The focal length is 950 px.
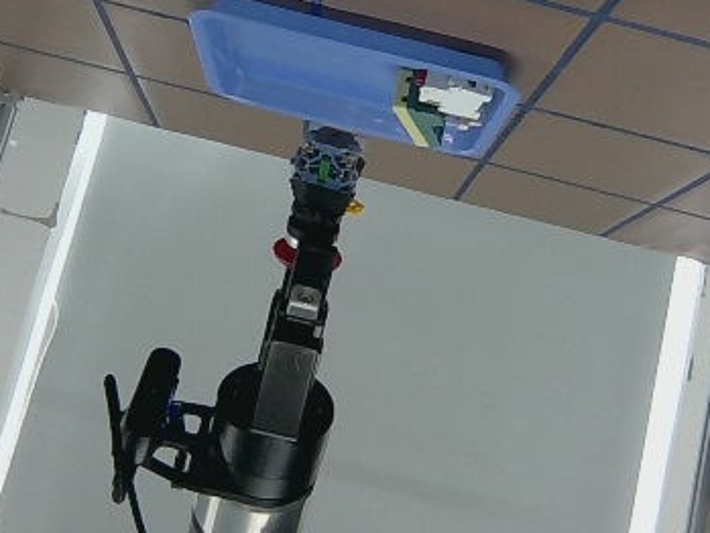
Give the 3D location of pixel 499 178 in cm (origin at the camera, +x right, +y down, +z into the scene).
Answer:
(20.0, -12.3, 130.7)

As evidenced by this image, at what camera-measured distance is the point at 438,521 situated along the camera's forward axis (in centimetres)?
254.3

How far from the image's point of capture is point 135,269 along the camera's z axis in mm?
2572

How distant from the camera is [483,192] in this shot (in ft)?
4.586

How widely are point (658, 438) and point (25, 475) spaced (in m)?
1.694

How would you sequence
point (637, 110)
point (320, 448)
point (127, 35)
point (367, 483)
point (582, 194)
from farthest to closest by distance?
point (367, 483), point (582, 194), point (127, 35), point (637, 110), point (320, 448)

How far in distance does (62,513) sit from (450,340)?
1.122 m

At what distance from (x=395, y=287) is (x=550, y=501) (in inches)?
27.84

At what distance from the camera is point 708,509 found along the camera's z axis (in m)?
1.443

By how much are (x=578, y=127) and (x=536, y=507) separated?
1.733 meters

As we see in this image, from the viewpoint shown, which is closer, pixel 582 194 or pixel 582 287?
pixel 582 194

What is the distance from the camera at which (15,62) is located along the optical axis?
1.289 metres

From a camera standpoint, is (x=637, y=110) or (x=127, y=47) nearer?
(x=637, y=110)

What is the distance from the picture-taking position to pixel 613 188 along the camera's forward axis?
123.3 centimetres

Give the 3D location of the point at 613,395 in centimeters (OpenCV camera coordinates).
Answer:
(70.7, 35.3, 260.5)

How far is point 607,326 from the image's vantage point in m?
2.627

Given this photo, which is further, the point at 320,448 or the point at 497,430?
the point at 497,430

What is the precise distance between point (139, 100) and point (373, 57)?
1.595 feet

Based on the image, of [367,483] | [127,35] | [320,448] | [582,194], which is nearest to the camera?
[320,448]

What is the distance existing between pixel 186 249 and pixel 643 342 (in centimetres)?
128.7

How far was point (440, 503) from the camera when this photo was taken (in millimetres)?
2548

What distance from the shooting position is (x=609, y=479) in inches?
101.55

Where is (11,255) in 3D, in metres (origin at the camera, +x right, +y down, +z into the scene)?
(-0.928, -0.031, 2.552)
